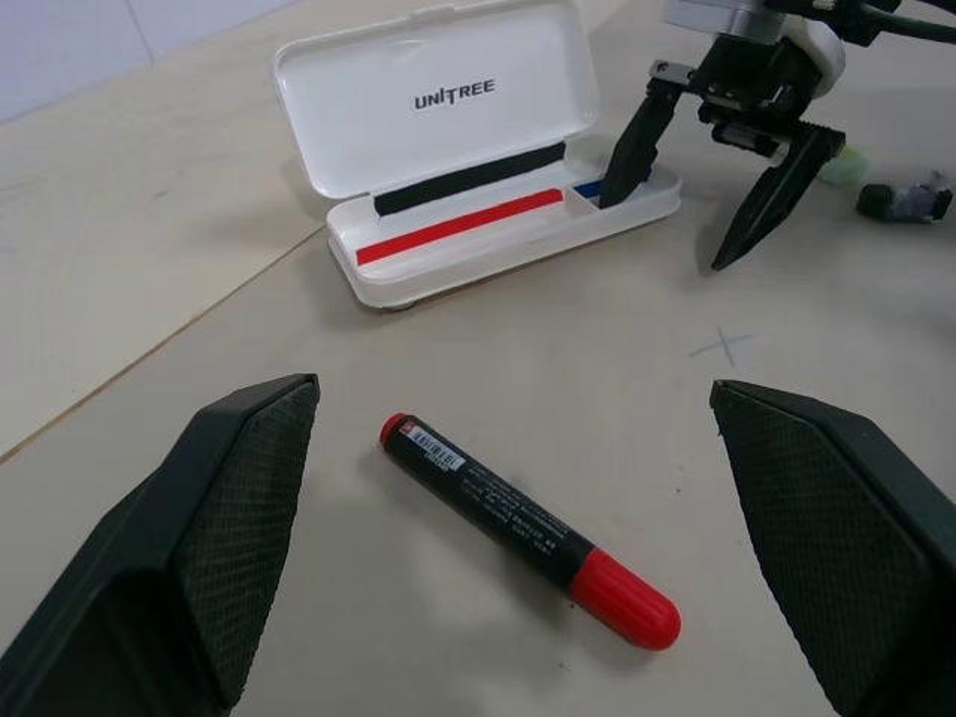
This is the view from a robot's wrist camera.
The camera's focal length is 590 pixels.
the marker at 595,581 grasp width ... 16 mm
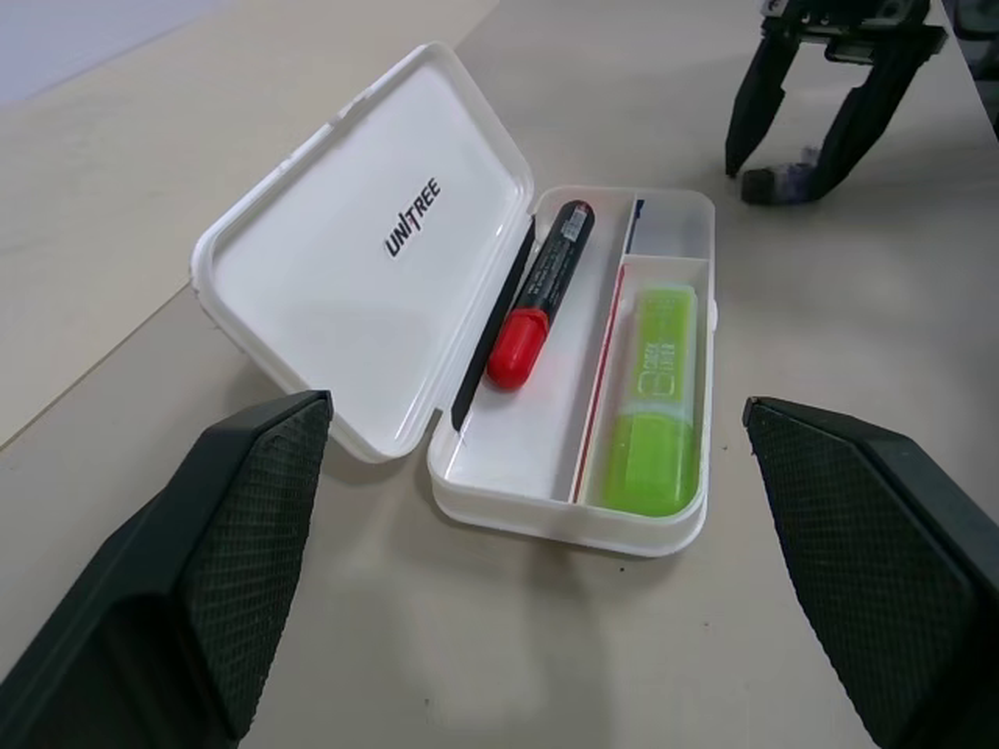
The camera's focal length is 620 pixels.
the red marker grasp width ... 17 mm
